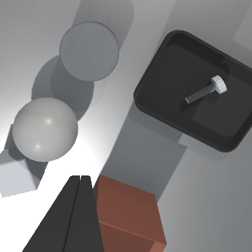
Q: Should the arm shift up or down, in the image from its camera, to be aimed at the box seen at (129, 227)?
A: Down.
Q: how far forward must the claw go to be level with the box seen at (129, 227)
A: 8.8 centimeters.
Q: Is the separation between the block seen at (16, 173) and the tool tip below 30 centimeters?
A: Yes.
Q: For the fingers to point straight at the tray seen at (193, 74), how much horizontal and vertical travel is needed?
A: Right 10.8 centimeters; up 1.8 centimeters.
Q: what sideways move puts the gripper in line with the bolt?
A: Right 12.3 centimeters.
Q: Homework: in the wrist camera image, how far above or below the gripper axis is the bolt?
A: Up 0.5 centimeters.
